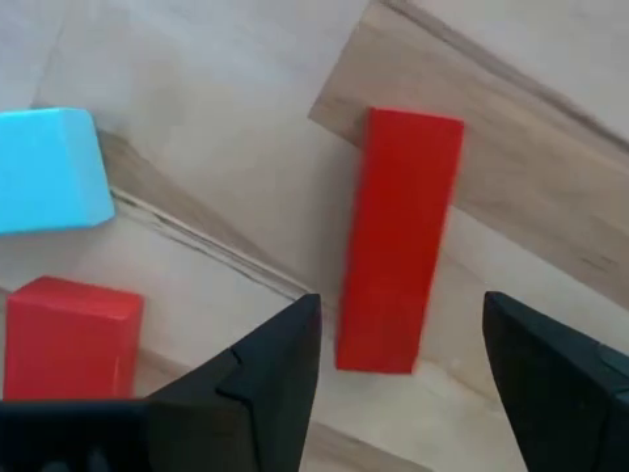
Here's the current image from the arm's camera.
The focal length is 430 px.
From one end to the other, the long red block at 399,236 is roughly 7.7 centimeters.
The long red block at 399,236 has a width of 2.5 centimeters.
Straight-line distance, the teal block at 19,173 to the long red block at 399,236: 9.6 centimeters.
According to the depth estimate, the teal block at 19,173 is 10.2 centimeters from the camera.
